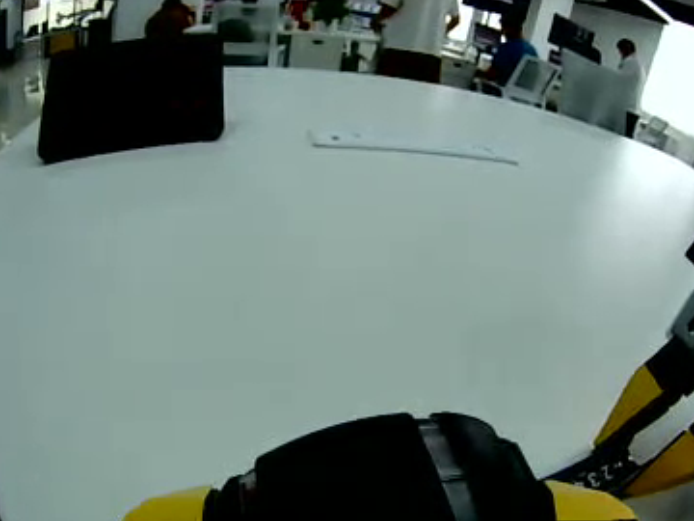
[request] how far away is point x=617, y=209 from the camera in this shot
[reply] The distance from the camera to point x=617, y=209 comes out to 48.2 cm.
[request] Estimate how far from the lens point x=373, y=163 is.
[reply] The distance from the camera to point x=373, y=163 comes out to 44.0 cm.
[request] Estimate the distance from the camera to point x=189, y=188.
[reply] Point x=189, y=188 is at a depth of 33.8 cm.
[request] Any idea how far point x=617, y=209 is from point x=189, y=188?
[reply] The vector from point x=617, y=209 to point x=189, y=188 has a length of 53.4 cm.
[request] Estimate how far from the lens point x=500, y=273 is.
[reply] Measured from the camera, point x=500, y=273 is 29.1 cm away.
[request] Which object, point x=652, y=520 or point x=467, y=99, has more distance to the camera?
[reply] Of point x=652, y=520 and point x=467, y=99, the one with the larger depth is point x=467, y=99.
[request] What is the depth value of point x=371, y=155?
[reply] The distance from the camera to point x=371, y=155 comes out to 46.1 cm.
